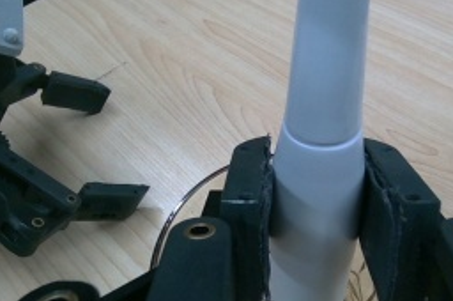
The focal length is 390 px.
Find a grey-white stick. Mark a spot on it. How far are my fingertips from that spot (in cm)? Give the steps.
Where the fingertips would meet: pixel (309, 167), depth ≈ 11.2 cm
Grey-white stick: pixel (321, 135), depth ≈ 8.0 cm
Forward = object depth − fingertip depth = 8.0 − 11.2 = -3.2 cm
Right of the fingertips ≈ 0.0 cm
Down from the fingertips ≈ -0.8 cm
Straight-line distance = √(forward² + right² + down²) = √((-3.2)² + 0.0² + (-0.8)²) = 3.3 cm
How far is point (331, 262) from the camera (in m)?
0.095
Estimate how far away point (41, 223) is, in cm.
17.5
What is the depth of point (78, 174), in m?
0.260
